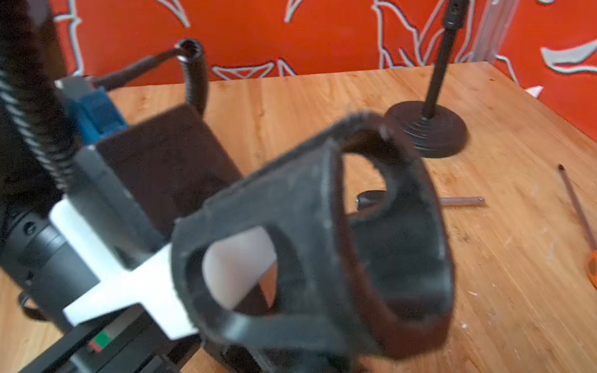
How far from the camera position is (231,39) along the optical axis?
1.920 ft

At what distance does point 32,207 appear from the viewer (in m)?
0.149

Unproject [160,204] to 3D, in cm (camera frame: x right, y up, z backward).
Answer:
(-3.1, -0.4, -7.6)

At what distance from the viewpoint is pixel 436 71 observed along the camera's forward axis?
40.3 cm

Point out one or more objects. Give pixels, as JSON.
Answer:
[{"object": "mic clip", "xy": [302, 219]}]

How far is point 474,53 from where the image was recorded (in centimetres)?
67.1

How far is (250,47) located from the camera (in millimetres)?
598

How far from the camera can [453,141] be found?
0.421 m

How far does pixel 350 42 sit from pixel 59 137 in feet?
1.997

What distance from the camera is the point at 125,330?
12.3 centimetres

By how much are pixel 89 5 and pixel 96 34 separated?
0.039 m

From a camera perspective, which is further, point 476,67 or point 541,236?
point 476,67

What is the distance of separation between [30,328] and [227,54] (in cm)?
47.0

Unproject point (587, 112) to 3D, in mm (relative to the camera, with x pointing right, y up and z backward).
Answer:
(442, 105, -484)

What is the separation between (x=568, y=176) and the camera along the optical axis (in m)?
0.390

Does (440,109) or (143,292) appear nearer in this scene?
(143,292)

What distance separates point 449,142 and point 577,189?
15.5 centimetres

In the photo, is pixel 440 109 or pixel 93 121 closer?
pixel 93 121
